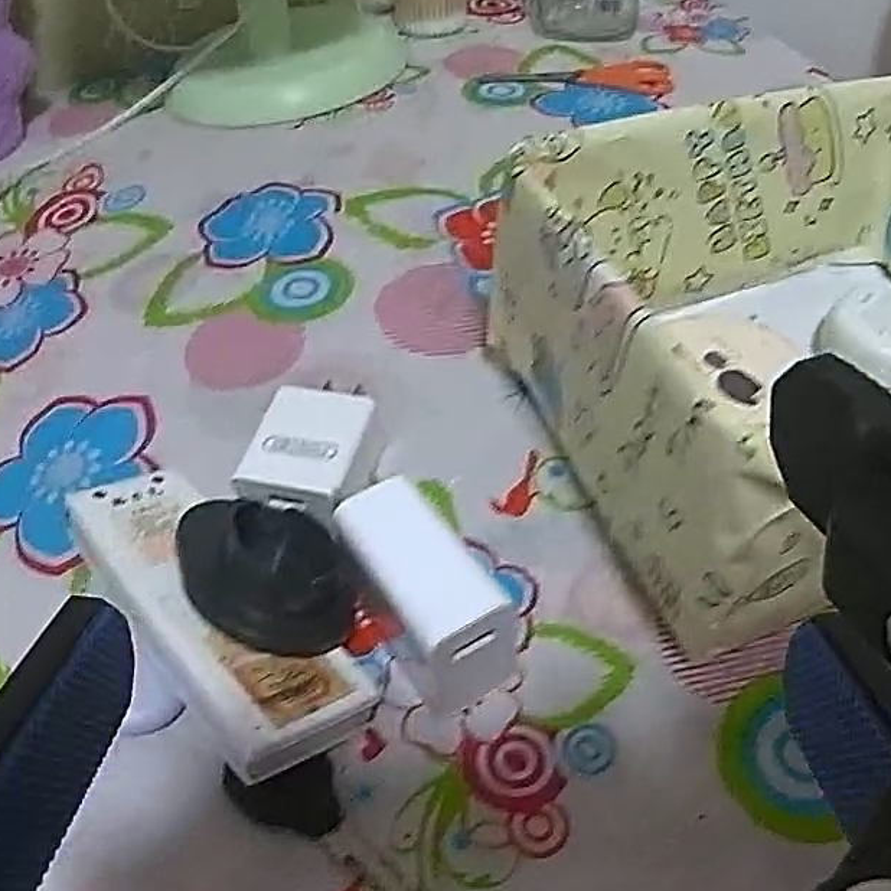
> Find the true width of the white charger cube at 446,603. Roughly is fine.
3 cm.
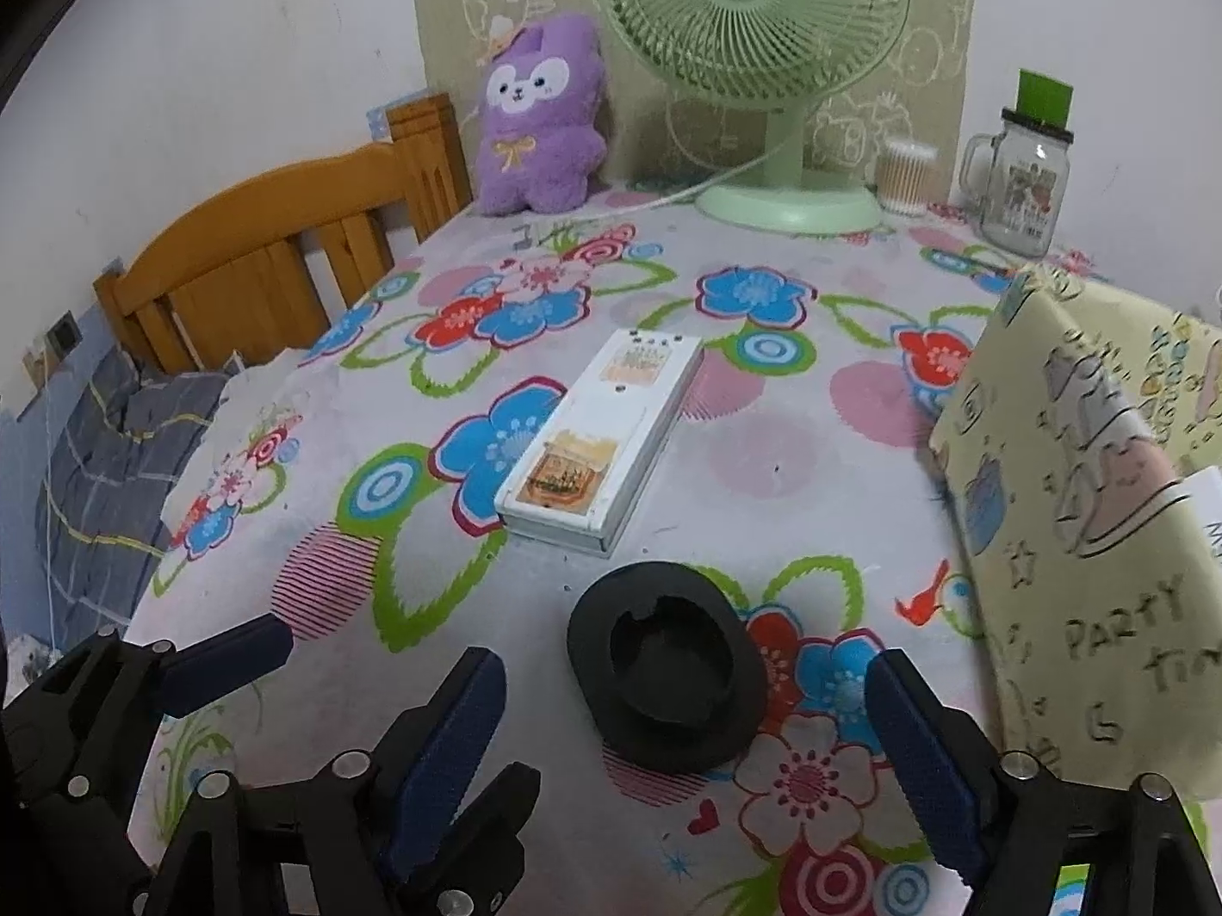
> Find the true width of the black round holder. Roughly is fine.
5 cm.
